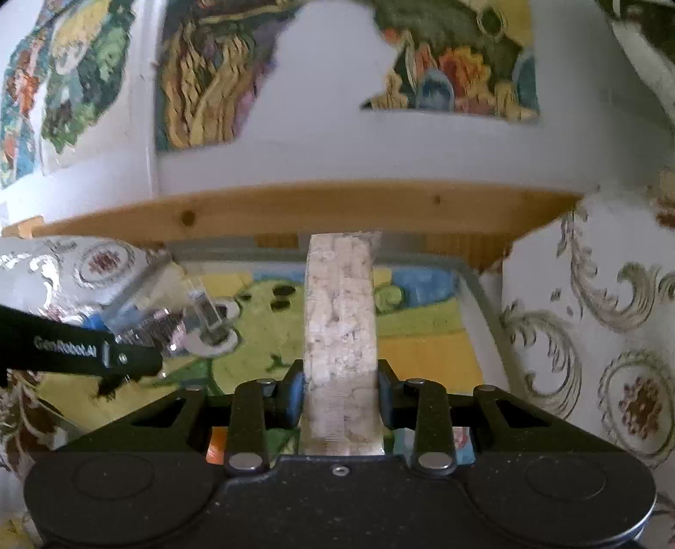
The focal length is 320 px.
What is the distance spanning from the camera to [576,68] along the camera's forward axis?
0.979 feet

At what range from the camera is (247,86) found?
0.362 m

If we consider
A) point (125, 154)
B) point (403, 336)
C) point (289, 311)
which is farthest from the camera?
point (125, 154)

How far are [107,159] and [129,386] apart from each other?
0.389 metres

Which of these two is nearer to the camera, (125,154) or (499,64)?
(499,64)

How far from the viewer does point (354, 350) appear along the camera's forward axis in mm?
134

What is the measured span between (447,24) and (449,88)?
0.097 meters

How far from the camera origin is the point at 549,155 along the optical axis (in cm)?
35.3

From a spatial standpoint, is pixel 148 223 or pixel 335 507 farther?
pixel 148 223

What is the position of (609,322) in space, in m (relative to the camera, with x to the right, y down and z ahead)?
(0.199, 0.032, 0.173)

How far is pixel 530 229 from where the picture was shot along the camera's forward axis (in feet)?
1.051

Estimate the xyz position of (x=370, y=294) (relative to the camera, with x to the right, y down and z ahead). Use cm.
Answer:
(1.6, 0.9, 15.1)

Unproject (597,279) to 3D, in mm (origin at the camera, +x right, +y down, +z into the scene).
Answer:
(205, 1, 195)

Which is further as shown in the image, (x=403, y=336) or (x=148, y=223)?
(x=148, y=223)

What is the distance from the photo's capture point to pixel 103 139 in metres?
0.391

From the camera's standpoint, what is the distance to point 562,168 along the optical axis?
35.5 centimetres

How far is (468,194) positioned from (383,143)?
126 millimetres

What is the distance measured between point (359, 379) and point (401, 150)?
0.327 meters

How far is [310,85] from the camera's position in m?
0.359

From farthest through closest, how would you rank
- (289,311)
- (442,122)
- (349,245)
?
(442,122), (289,311), (349,245)

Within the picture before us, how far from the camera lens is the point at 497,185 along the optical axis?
320mm

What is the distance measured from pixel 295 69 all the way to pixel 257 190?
6.80 inches

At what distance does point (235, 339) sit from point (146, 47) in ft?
1.505
